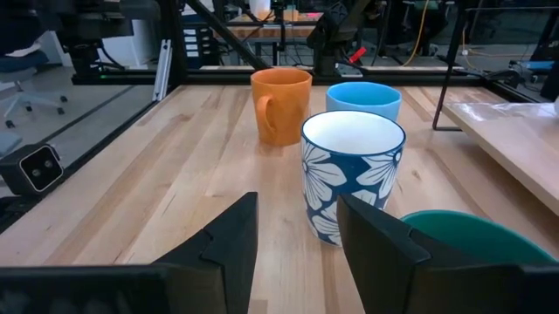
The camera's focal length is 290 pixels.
For the fingers to point straight at the green cup at 463,230, how much horizontal and vertical travel is needed (inches)?
3.5 inches to the right and 1.4 inches down, then it's aligned.

I want to know how far the light blue cup at 360,96 is from the camera. (Unit: inches)
Its depth is about 15.0 inches.

Side offset from my fingertips to the handle (inches)?
It's 1.1 inches to the left.

How much farther forward along the tool axis is the handle than the fingertips (inches)?
That'd be 10.8 inches.

what is distance of the orange mug to the camera
(Unit: inches)
15.1 inches.

Along the line the hand is pointing, how far ahead of the fingertips does the green cup at 463,230 lie (inches)?
About 1.3 inches, forward only.

